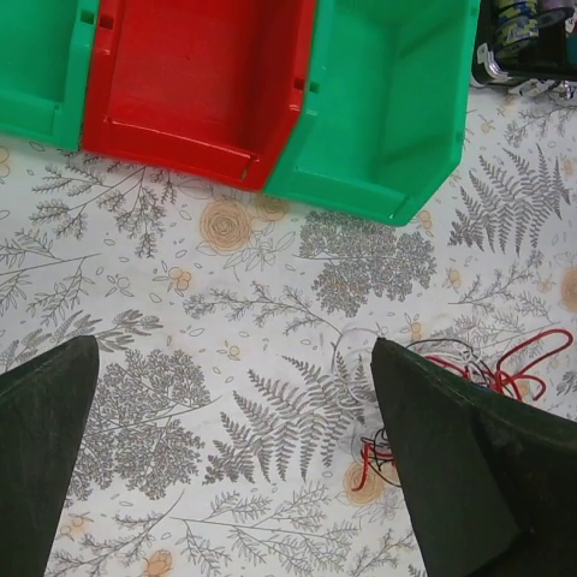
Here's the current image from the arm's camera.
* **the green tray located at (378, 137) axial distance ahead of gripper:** 26.5cm.
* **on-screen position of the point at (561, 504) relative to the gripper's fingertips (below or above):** Below.
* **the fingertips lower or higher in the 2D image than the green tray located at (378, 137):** Lower.
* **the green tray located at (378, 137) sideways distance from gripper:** Right: 11.4cm.
